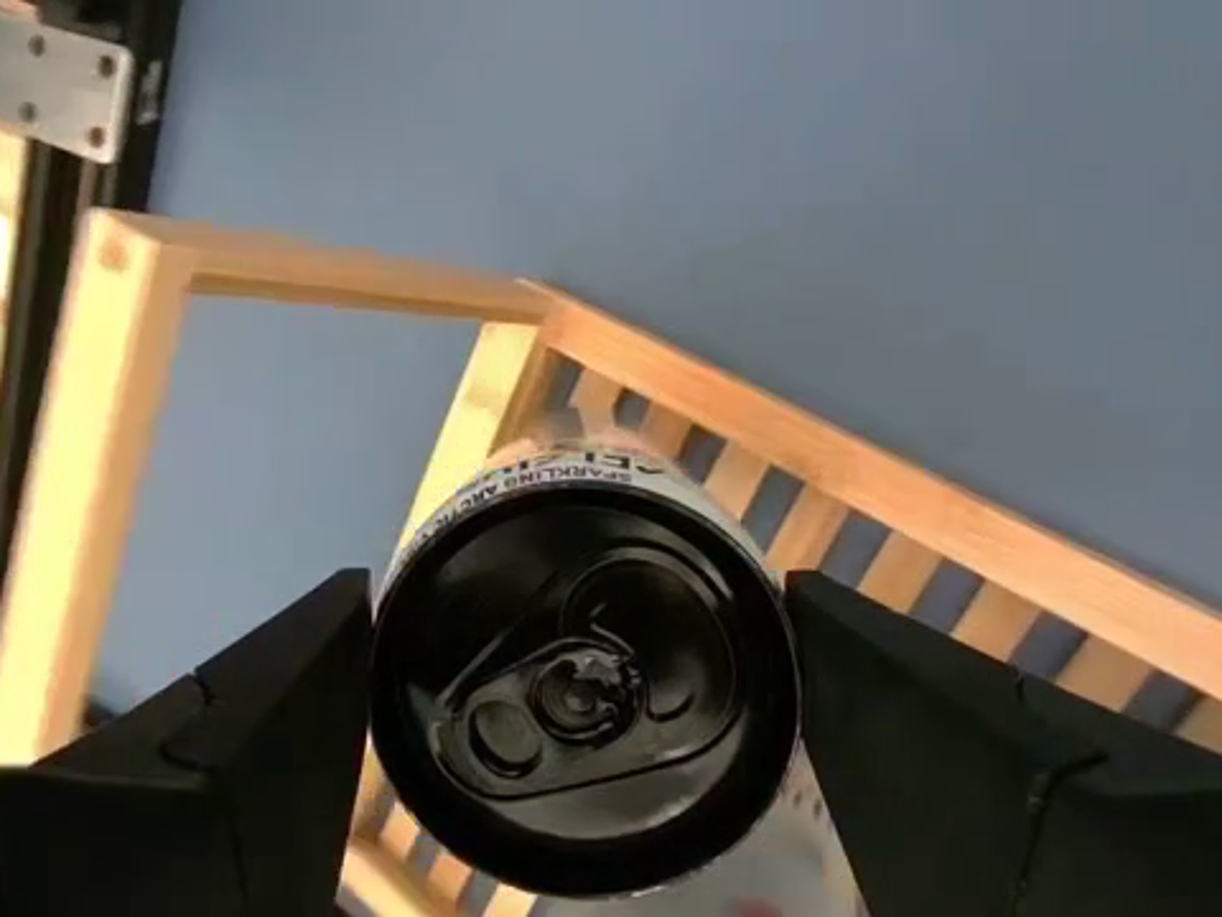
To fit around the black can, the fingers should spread 5.3 cm.
